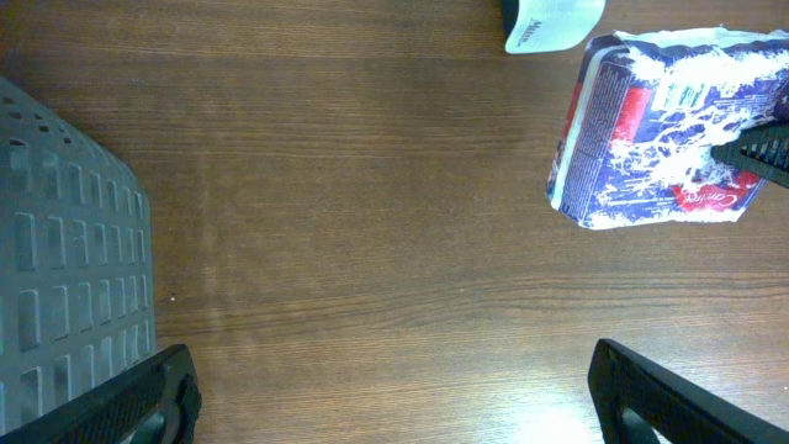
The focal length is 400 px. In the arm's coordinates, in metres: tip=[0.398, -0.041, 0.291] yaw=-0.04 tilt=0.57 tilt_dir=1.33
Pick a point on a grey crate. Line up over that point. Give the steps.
Grey crate: at (78, 328)
Going straight down, the gripper lands at: (355, 289)
Offset right in the image: about -0.165 m
Offset up in the image: about -0.016 m
Image right, in the arm's axes = (cos(yaw), sin(yaw)) = (cos(-0.04), sin(-0.04)) = (0.999, -0.040)
Image up, in the arm's axes = (-sin(yaw), cos(yaw)) = (0.040, 0.999)
Move = offset right * image right + offset up * image up = -0.165 * (0.999, -0.040) + (-0.016) * (0.040, 0.999) = (-0.165, -0.009) m
New position = tip + move = (0.398, -0.041) + (-0.165, -0.009) = (0.233, -0.050) m
Length of the move = sqrt((-0.165)^2 + (-0.009)^2) = 0.165 m
Lined up before the move (within 0.02 m)? 0.165 >= 0.02, so no
